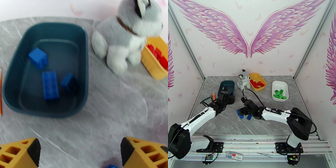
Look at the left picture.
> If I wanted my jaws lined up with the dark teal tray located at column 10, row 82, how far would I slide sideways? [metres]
0.146 meters to the left, more or less.
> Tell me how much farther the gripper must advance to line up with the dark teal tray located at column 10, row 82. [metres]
Approx. 0.127 meters.
